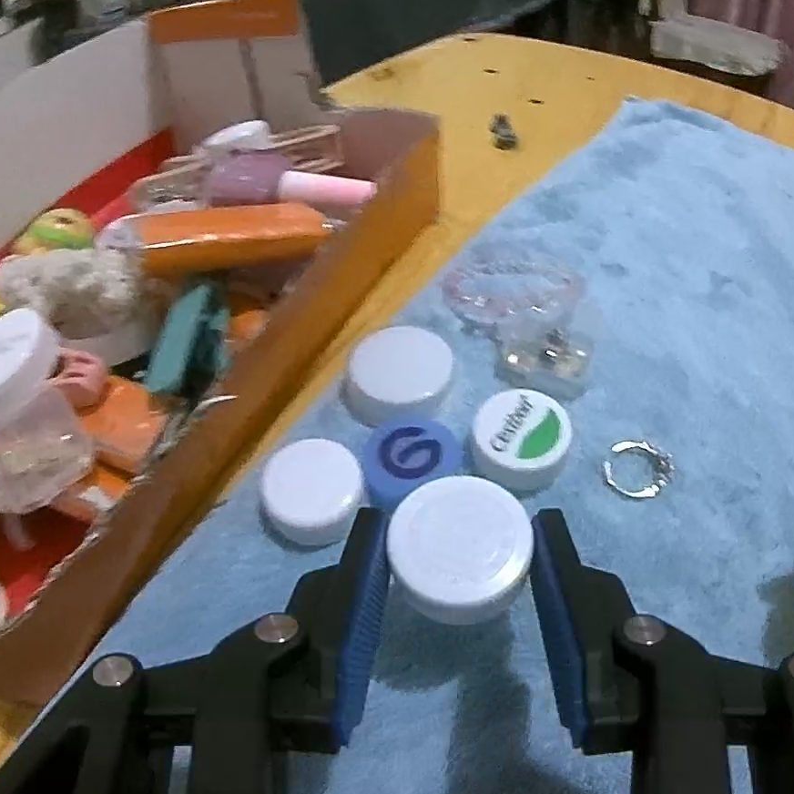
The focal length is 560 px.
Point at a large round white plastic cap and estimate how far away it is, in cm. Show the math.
Pixel: (460, 549)
Opposite edges: (459, 475), (459, 625)
Apparent span = 625 - 475 = 150 px
Physical span ≈ 3.2 cm
Depth = focal length * physical span / apparent span = 560 * 3.2 / 150 = 11.9 cm
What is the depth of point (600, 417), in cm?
18.7
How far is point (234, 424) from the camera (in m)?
0.162
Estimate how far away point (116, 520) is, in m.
0.120
